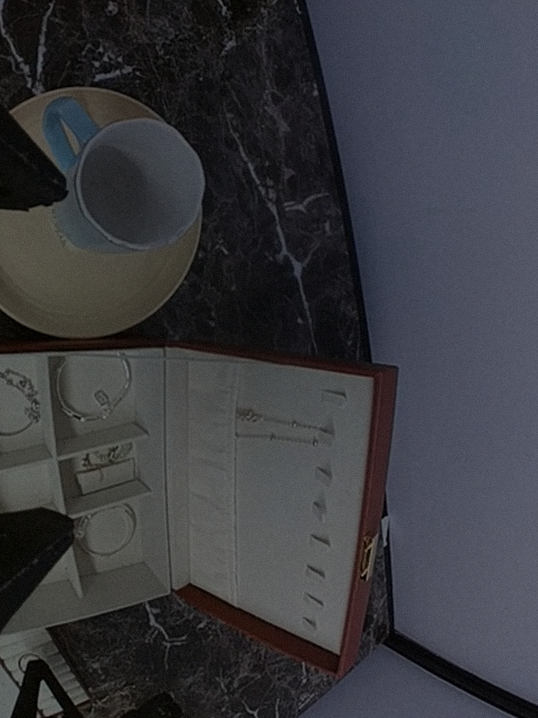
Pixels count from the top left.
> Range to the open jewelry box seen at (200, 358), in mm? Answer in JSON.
{"value_mm": 335}
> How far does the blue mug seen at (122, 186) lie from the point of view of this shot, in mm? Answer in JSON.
{"value_mm": 312}
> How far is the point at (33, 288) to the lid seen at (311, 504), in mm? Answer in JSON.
{"value_mm": 258}
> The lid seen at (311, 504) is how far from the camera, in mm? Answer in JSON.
{"value_mm": 289}
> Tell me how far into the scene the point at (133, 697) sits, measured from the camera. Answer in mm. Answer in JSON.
{"value_mm": 412}
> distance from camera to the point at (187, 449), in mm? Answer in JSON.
{"value_mm": 352}
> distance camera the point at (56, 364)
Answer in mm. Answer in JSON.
{"value_mm": 329}
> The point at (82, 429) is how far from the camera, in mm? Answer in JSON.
{"value_mm": 348}
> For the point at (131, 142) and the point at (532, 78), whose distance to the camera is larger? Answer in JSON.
{"value": "point at (532, 78)"}
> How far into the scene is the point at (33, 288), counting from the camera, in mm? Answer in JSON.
{"value_mm": 306}
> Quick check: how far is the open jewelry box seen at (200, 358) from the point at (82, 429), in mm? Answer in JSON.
{"value_mm": 121}
